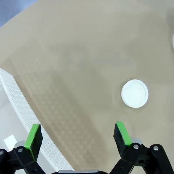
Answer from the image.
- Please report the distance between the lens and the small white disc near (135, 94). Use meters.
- 0.244 meters
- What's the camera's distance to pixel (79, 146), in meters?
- 0.239 meters
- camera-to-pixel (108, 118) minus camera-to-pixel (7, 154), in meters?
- 0.161 meters
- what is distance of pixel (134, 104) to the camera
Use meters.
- 0.241 meters
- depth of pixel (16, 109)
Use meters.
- 0.178 meters
